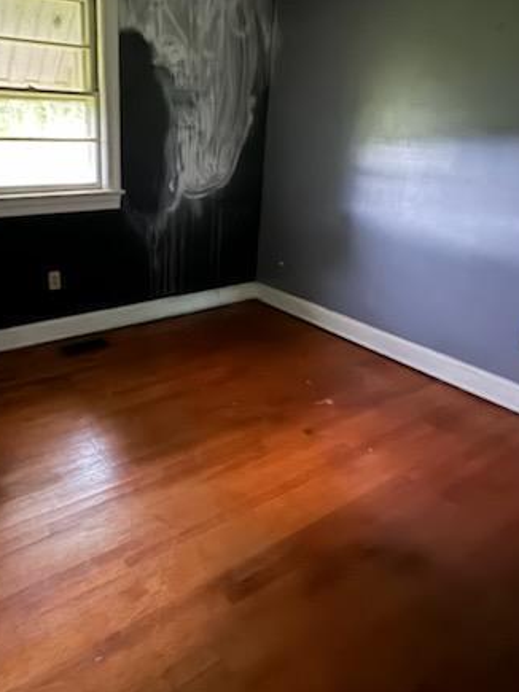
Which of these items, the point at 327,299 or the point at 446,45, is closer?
the point at 446,45

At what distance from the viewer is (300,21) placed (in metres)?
3.32

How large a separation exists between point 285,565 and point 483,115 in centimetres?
228

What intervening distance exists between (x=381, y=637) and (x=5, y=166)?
9.05 ft

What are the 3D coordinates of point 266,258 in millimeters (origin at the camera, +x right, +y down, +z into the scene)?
(35, -692, 4030)

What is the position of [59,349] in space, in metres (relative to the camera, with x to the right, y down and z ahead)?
(-1.21, 0.00, 3.10)

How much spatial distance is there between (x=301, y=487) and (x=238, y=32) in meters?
2.86

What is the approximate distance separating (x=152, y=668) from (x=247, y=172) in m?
3.14

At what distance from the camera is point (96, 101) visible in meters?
2.90

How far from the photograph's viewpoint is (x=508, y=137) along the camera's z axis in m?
2.61

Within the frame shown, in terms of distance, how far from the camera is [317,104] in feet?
11.1

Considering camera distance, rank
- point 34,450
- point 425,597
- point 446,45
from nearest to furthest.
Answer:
point 425,597 → point 34,450 → point 446,45

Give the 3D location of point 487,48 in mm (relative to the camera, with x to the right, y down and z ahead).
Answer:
(1091, -1455, 2568)

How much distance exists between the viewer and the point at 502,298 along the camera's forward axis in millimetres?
2818

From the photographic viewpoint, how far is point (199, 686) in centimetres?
142

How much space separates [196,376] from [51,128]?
1.65m

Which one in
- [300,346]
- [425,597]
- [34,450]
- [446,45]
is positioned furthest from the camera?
[300,346]

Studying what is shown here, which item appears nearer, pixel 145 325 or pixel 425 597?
pixel 425 597

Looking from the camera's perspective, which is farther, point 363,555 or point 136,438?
point 136,438

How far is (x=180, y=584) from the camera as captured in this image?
5.55 feet

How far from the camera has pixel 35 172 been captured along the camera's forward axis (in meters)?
2.87

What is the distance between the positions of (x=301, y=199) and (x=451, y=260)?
3.78 feet

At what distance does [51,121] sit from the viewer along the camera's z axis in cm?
283
